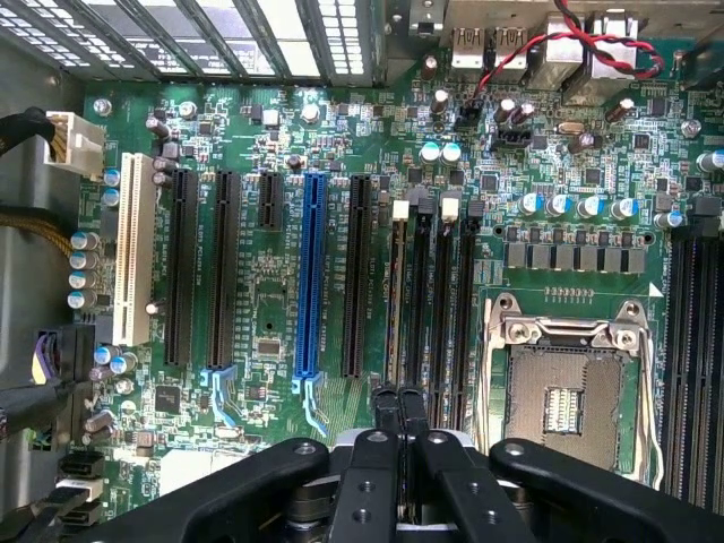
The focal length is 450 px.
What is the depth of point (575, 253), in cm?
19.5
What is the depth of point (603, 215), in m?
0.198
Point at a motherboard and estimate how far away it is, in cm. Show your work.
Pixel: (325, 246)
Endpoints: (92, 294), (670, 261)
Span in the image = √((670 − 92)² + (294 − 261)²) = 579 px
Actual span ≈ 26.6 cm
Depth = focal length × actual span / span in the image = 450 × 26.6 / 579 = 20.7 cm
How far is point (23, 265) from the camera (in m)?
0.189
